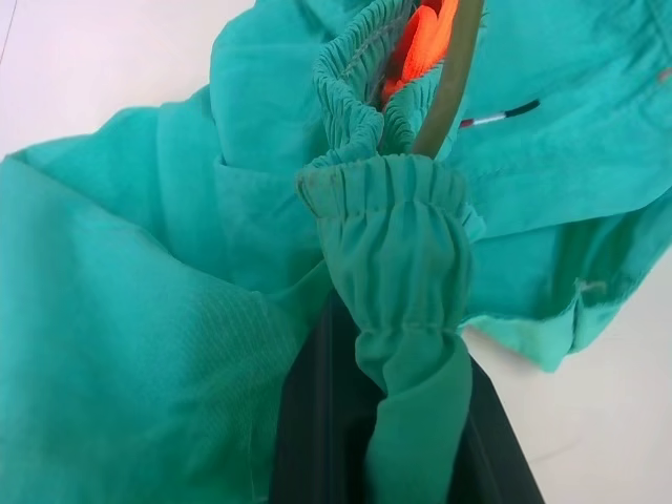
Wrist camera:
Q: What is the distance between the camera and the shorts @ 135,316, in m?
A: roughly 0.093 m
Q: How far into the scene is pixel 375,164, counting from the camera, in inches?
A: roughly 2.5 in
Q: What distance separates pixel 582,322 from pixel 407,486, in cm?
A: roughly 10.9 cm
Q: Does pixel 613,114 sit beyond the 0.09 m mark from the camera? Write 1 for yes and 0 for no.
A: 1
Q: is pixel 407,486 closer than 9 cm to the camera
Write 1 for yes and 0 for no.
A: 1
